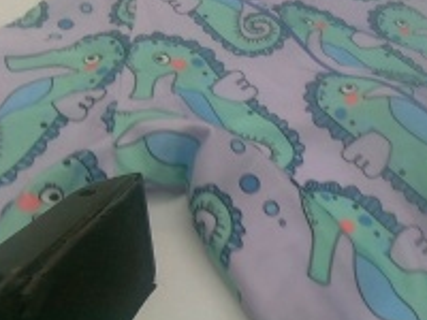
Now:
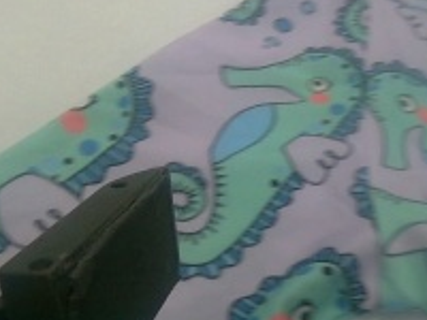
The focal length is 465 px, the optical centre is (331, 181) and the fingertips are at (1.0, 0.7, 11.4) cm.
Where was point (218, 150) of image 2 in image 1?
[0, 112]
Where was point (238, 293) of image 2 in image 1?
[10, 198]
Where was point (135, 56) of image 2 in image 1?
out of view
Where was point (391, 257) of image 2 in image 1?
[121, 148]
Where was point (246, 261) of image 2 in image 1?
[19, 178]
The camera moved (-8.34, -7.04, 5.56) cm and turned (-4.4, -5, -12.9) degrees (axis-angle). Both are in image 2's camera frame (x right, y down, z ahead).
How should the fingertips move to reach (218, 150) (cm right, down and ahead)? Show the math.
In image 1: (0, 112)
Lens distortion: small
Corrected for the turn = (0, 112) rotated by (4.4, 5, 12.9) degrees = (78, 14)
Parallax in x = 78 - 218 = -140 px
Pixels from centre = 78 - 331 = -253 px
Depth = (focal length · move right - pixels from centre · move ahead) / parallax = (465 · (-8.34) - (-253) · 5.56) / (-140) = (-3878.1 - (-1406.68)) / (-140) = -2471.42 / (-140) = 17.7 cm
Right of the camera = (x - centre x) · depth / focal length = (218 - 331) · 17.7 / 465 = -4.3 cm
Down from the camera = (y - centre y) · depth / focal length = (150 - 181) · 17.7 / 465 = -1.2 cm
From the fingertips = (right, down, depth) - fingertips = (-4.3, -1.2, 17.7) - (1.0, 0.7, 11.4) = (-5.3, -1.9, 6.3) cm
Is that point where the fingertips would close? no
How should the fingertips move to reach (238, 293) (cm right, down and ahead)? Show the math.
In image 1: (10, 198)
Lens distortion: small
Corrected for the turn = (10, 198) rotated by (4.4, 5, 12.9) degrees = (73, 98)
Parallax in y = 98 - 293 = -195 px
Pixels from centre = 98 - 181 = -83 px
Depth = (focal length · move down - pixels from centre · move ahead) / parallax = (465 · (-7.04) - (-83) · 5.56) / (-195) = (-3273.6 - (-461.48)) / (-195) = -2812.12 / (-195) = 14.4 cm
Right of the camera = (x - centre x) · depth / focal length = (238 - 331) · 14.4 / 465 = -2.9 cm
Down from the camera = (y - centre y) · depth / focal length = (293 - 181) · 14.4 / 465 = 3.5 cm
From the fingertips = (right, down, depth) - fingertips = (-2.9, 3.5, 14.4) - (1.0, 0.7, 11.4) = (-3.9, 2.8, 3.0) cm
Is that point where the fingertips would close? no
